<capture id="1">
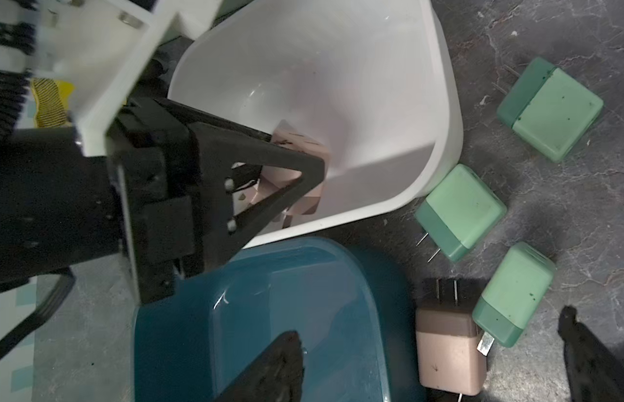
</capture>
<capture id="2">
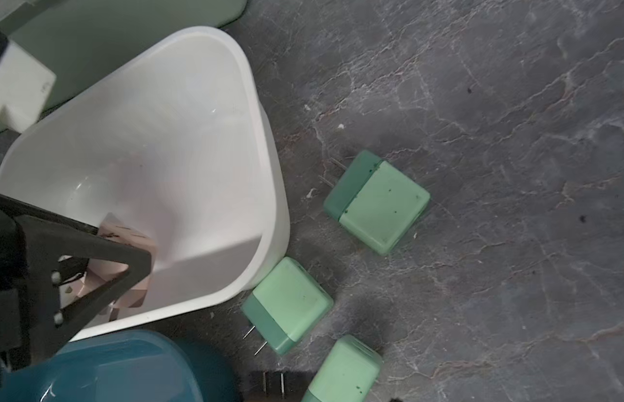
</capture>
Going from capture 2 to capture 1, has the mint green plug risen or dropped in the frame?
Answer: risen
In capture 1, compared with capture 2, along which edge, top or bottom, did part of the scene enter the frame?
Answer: bottom
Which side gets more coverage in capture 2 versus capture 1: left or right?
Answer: right
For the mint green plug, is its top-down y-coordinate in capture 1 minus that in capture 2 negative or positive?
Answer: negative
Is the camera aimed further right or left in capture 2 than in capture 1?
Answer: right
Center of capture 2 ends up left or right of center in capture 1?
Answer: right
